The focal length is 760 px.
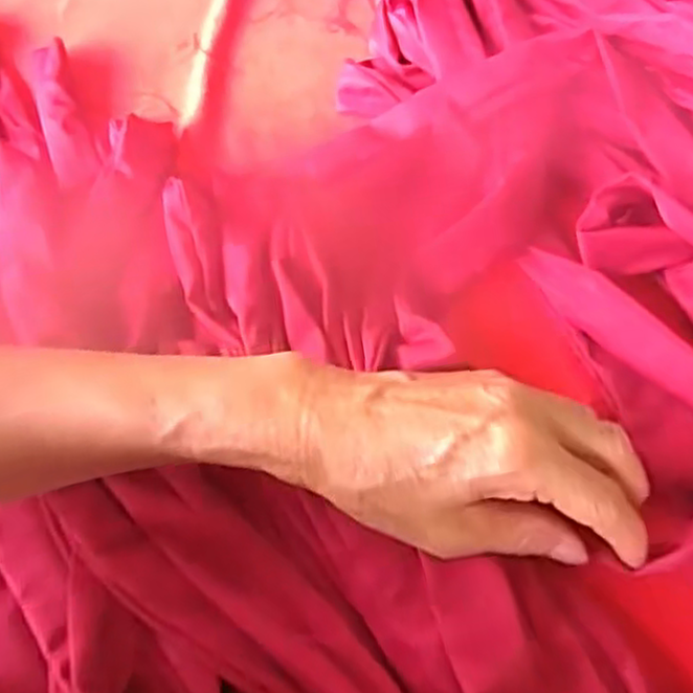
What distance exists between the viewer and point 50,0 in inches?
21.53

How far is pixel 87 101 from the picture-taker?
0.50 m

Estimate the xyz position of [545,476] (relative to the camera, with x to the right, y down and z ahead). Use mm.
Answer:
(73, 45, 279)

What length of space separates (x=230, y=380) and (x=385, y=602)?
4.33 inches

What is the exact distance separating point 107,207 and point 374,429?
224 mm

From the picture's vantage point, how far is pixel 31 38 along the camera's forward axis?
0.53 m

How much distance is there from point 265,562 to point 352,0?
372mm

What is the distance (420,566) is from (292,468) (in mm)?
76

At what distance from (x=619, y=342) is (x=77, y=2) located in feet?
1.47

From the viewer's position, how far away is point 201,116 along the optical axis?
0.47 m

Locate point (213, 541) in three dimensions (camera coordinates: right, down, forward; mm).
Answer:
(-54, 79, 351)

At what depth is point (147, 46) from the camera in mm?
512

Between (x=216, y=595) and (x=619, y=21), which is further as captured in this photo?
(x=619, y=21)

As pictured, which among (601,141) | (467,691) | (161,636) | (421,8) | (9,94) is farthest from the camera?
(9,94)

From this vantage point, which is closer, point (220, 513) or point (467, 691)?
point (467, 691)

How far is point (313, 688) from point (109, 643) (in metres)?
0.09

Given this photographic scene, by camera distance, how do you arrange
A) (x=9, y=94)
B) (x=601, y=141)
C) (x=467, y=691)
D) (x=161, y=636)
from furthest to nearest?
(x=9, y=94), (x=601, y=141), (x=161, y=636), (x=467, y=691)

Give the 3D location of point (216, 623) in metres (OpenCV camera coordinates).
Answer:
(-0.049, 0.105, 0.332)

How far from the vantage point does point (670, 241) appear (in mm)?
360

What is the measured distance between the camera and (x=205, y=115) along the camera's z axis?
0.48m

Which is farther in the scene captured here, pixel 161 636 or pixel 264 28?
pixel 264 28

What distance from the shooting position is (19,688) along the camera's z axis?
0.35 meters

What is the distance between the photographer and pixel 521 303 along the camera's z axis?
381 mm
